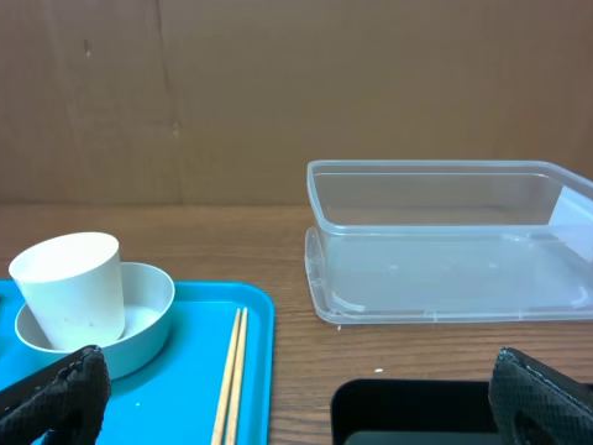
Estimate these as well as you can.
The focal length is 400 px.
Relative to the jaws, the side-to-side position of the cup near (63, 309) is 0.175 metres left.
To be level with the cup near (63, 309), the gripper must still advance 0.168 metres.
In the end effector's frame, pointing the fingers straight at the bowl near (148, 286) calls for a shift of 0.143 metres left and 0.142 metres down.
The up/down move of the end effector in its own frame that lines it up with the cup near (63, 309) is 0.111 metres down.
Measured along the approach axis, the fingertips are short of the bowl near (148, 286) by 0.246 metres.
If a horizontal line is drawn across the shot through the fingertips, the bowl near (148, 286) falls above it.
